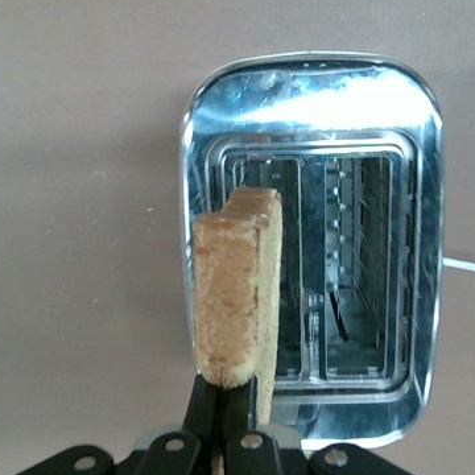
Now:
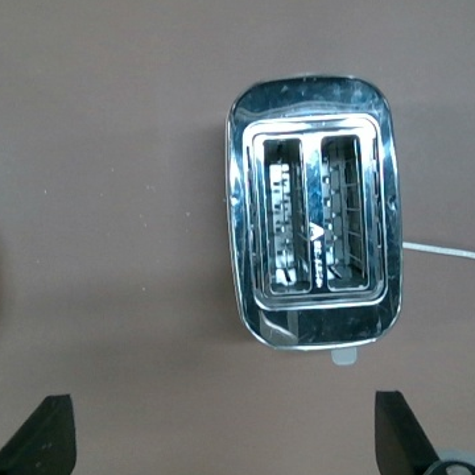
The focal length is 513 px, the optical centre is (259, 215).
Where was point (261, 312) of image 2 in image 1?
hidden
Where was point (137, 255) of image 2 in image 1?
[86, 258]
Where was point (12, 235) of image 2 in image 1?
out of view
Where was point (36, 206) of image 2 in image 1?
out of view
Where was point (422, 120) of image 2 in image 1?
out of view
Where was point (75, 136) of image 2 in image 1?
out of view
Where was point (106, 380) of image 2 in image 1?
[54, 402]
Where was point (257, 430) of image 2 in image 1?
hidden
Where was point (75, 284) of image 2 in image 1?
[10, 290]
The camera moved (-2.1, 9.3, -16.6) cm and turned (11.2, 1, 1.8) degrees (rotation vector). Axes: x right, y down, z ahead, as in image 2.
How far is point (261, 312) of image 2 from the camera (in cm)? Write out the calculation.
In image 1: hidden, so can't triangulate
Depth ~ 46.0 cm
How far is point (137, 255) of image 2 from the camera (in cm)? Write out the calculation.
In image 1: (86, 258)
Lens distortion: small
Without the rotation = (86, 258) rotated by (-11.2, -1, -1.8) degrees = (72, 369)
Disparity in y = 369 - 255 = 114 px
Pixels from centre = 369 - 215 = 154 px
Depth = (focal length * move down - pixels from centre * move ahead) / disparity = (513 * 9.3 - 154 * (-16.6)) / 114 = (4770.9 - (-2556.4)) / 114 = 7327.3 / 114 = 64.3 cm
